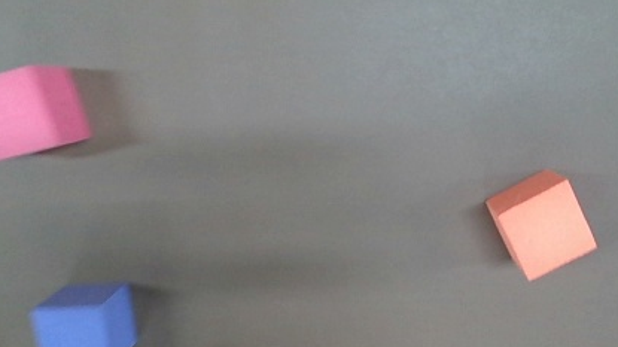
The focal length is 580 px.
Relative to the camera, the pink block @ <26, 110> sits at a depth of 43 cm.
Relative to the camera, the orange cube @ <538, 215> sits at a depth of 45 cm.
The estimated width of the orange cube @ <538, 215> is 6 cm.
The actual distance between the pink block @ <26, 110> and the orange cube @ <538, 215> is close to 40 cm.
